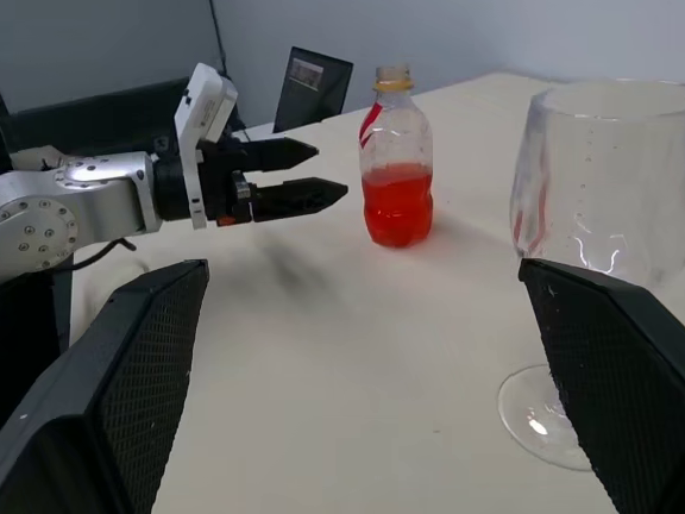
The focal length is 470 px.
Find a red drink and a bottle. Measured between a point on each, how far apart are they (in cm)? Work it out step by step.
Red drink: pixel (397, 189), depth: about 39.6 cm
Bottle: pixel (395, 133), depth: about 37.4 cm
Difference across the image: about 4.3 cm
Depth difference = 39.6 - 37.4 = 2.2 cm
Straight-line distance = sqrt(difference across the image^2 + depth difference^2) = sqrt(4.3^2 + 2.2^2) = 4.8 cm
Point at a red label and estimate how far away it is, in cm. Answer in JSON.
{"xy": [376, 110], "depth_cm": 38.3}
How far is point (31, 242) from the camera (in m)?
0.322
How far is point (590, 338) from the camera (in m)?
0.078
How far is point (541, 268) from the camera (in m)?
0.095
